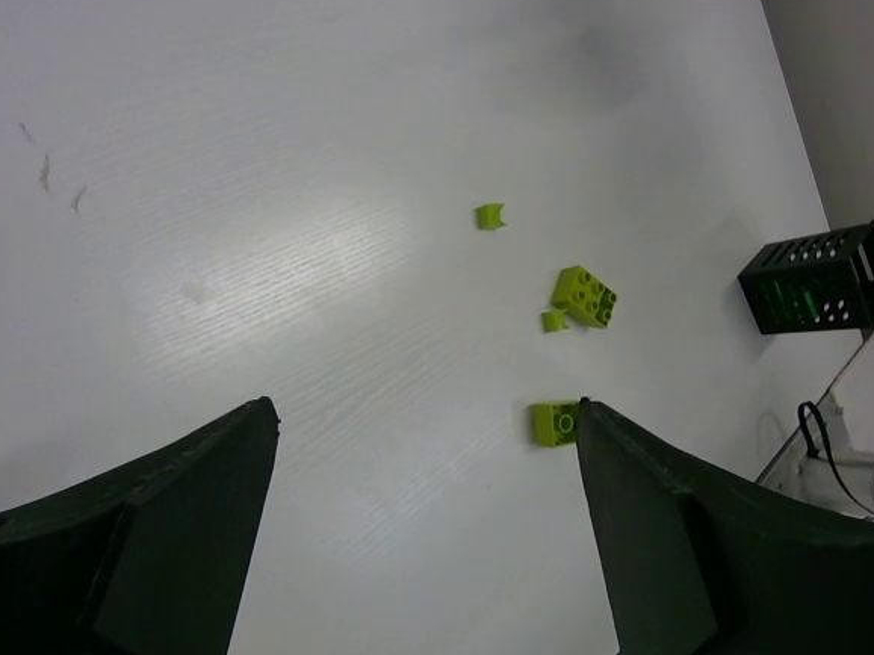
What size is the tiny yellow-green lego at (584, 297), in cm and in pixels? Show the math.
Physical span ≈ 5.2 cm
Edge pixels: (557, 278), (611, 316)
Span in the image = sqrt((611 - 557)^2 + (316 - 278)^2) = 66 px
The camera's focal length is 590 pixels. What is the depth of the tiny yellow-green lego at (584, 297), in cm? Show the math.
Depth = focal length * physical span / span in the image = 590 * 5.2 / 66 = 46.5 cm
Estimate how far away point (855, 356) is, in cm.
74.6
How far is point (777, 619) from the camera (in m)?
0.059
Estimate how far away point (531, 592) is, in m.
0.437
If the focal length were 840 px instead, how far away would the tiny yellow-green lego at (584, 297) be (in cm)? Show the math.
Depth = focal length * physical span / span in the image = 840 * 5.2 / 66 = 66.2 cm
